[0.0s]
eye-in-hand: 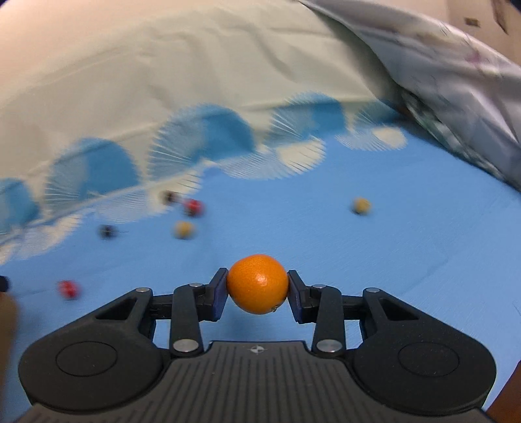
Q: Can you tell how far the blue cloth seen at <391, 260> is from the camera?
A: 28.6 centimetres.
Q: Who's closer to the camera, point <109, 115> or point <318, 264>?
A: Point <318, 264>.
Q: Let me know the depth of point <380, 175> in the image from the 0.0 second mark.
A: 45.4 centimetres.
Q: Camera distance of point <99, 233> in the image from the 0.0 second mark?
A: 41.0 centimetres.
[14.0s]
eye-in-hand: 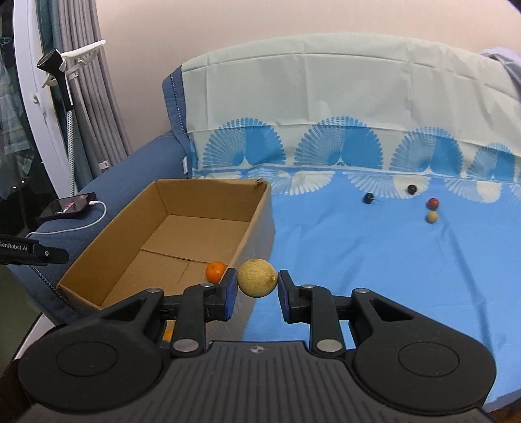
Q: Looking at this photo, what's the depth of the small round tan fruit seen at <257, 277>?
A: 13.0 centimetres.
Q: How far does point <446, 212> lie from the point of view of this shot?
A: 48.4 centimetres.
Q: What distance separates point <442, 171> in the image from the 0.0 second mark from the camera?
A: 44.5 centimetres.
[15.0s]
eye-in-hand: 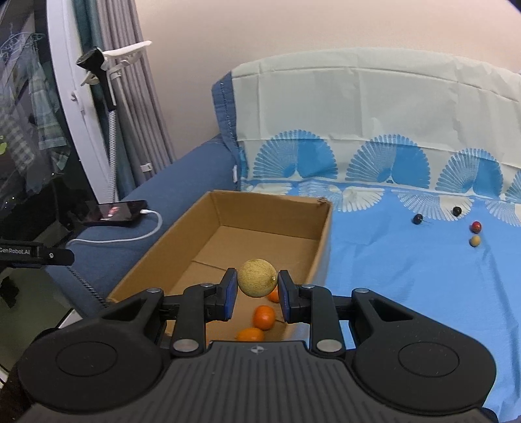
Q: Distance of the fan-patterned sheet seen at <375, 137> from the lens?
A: 62.6 centimetres.
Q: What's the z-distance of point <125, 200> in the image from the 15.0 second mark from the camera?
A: 54.1 centimetres.
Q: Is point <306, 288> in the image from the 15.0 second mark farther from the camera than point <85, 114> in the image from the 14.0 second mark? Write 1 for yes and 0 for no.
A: 0
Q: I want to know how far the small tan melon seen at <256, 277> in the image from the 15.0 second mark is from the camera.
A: 13.1 centimetres.
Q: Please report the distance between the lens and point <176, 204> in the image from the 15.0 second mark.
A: 54.8 centimetres.
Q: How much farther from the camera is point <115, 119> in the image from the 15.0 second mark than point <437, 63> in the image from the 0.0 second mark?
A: 31.7 centimetres.
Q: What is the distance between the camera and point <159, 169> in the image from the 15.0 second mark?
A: 109.2 centimetres.
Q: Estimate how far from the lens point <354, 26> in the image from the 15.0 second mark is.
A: 58.6 centimetres.
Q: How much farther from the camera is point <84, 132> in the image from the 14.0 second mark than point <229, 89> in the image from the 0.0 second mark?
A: 21.9 centimetres.
